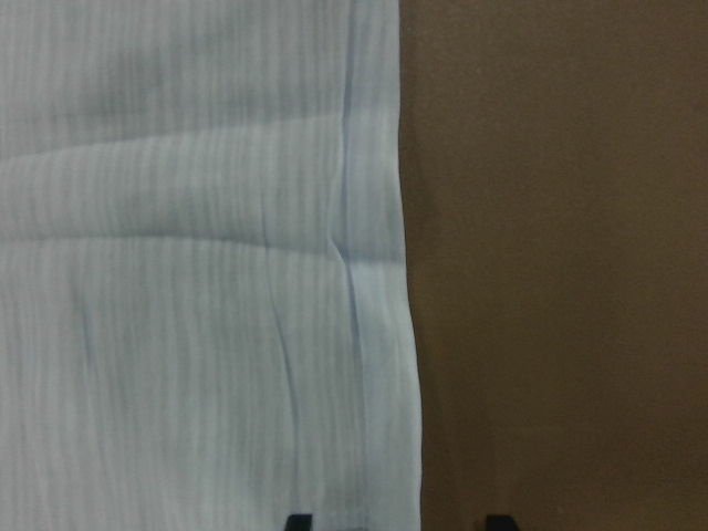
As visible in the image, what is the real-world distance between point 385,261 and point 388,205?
0.02 metres

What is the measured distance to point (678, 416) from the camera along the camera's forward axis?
5.96 inches

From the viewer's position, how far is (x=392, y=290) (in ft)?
0.50

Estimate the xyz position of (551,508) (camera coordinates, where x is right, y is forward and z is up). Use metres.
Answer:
(0.058, 0.152, -0.073)

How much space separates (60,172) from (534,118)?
0.481 ft

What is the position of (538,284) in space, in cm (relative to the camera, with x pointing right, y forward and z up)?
(5.5, 15.4, -0.6)

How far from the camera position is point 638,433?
152mm

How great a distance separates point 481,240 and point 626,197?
0.04 meters

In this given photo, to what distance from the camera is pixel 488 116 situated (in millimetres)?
155

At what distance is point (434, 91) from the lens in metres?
0.16

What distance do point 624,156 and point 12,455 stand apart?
20.8 cm

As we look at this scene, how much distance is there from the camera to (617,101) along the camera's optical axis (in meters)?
0.15

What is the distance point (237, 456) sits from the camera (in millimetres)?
154

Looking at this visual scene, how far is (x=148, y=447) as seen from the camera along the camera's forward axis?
0.511ft

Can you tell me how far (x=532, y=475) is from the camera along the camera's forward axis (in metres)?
0.15

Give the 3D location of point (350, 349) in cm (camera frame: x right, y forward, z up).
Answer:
(-0.2, 15.3, -2.6)

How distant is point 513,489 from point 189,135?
14.5 cm

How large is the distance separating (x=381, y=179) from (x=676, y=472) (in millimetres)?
124
